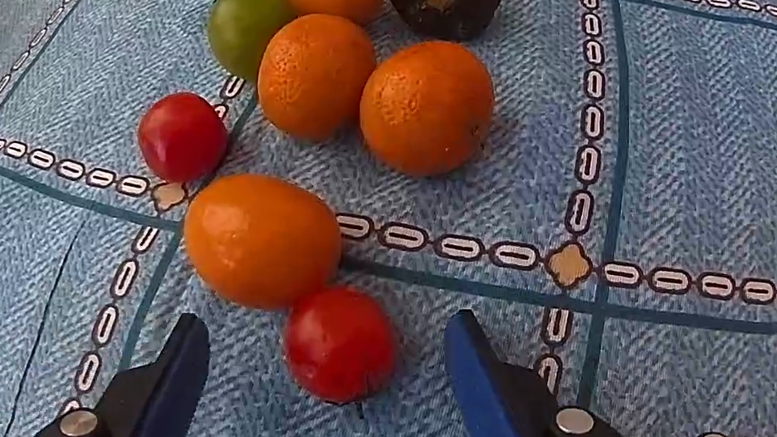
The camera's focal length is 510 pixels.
Horizontal position check: is the cloth @ <725, 210> right or left of the orange @ <425, 109> in the image?
(A) left
(B) right

B

If the green fruit @ <246, 16> stays put, which way does the cloth @ <725, 210> go to reach it, right or left?
(A) left
(B) right

A

The cloth @ <725, 210> stays where it is. Does the red tomato @ <338, 334> need to be moved left or right to reach it?
(A) left
(B) right

B

Does the orange @ <425, 109> span more than 6.2 cm in width?
(A) Yes
(B) No

B

Is the red tomato @ <338, 334> narrow enough to fit in the gripper, which opens to 4 cm?
(A) No
(B) Yes

B

